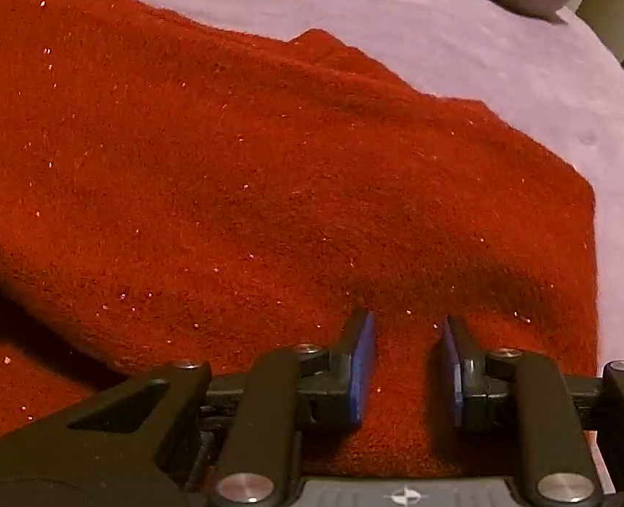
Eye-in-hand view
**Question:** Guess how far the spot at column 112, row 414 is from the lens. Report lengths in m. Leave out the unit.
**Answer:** 0.081

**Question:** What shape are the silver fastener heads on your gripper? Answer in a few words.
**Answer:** Round, like flat discs

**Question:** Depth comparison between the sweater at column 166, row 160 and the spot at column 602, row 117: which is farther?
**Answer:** spot at column 602, row 117

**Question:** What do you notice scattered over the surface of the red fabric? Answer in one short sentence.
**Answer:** Tiny sparkling specks are scattered across the red fabric.

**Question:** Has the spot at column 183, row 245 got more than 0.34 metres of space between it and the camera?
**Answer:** nope

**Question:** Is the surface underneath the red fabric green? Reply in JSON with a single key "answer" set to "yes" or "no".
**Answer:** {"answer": "no"}

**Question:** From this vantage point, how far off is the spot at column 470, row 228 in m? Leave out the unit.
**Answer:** 0.173

